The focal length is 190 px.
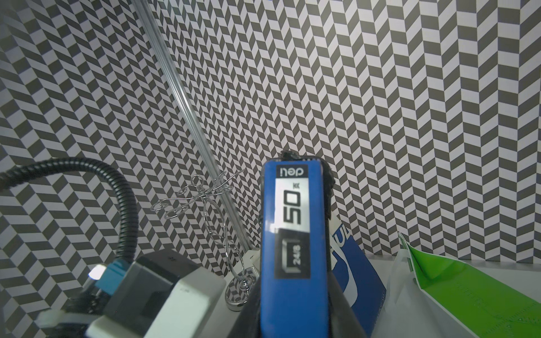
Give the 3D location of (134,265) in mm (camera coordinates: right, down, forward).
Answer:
(-76, 44, 98)

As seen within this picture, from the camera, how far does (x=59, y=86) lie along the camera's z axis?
18.22 inches

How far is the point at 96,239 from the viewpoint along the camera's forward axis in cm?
48.3

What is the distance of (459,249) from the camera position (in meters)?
0.432

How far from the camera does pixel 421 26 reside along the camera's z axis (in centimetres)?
34.1

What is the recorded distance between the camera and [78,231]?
1.508ft

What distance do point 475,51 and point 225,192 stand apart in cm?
76.4

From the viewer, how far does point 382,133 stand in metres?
0.430

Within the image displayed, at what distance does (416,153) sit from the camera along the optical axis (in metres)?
0.413

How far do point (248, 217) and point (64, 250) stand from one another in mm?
496

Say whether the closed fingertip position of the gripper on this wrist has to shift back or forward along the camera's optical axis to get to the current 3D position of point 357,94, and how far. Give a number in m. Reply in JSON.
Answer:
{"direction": "forward", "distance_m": 0.331}

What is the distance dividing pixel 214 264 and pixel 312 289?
79.3cm

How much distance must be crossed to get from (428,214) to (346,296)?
27.7cm

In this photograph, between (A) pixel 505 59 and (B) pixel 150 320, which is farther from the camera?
(A) pixel 505 59

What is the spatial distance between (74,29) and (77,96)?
0.565 ft

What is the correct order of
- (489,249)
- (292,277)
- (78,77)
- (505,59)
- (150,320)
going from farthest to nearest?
(78,77)
(489,249)
(505,59)
(150,320)
(292,277)

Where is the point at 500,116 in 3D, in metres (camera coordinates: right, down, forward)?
(0.386, -0.097, 0.331)

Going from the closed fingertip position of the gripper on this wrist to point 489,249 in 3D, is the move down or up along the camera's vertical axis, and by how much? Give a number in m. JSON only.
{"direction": "down", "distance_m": 0.098}

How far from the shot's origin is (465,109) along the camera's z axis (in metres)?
0.349

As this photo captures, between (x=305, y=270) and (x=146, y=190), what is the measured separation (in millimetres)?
672

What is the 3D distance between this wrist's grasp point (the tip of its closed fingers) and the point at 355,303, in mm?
336

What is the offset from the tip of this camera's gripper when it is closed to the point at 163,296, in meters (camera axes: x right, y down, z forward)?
(-0.065, 0.006, 0.001)

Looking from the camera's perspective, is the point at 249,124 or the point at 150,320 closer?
the point at 150,320

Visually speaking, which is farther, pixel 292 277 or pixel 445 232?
pixel 445 232

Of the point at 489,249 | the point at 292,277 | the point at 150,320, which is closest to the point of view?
the point at 292,277

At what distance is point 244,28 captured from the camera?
493 millimetres

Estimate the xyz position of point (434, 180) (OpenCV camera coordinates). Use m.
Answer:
(0.335, 0.011, 0.414)
